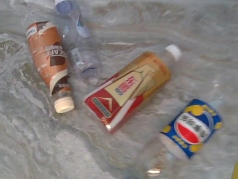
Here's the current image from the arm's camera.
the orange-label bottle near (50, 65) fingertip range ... 33 cm.
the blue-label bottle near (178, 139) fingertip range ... 26 cm.
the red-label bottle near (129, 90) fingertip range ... 27 cm.
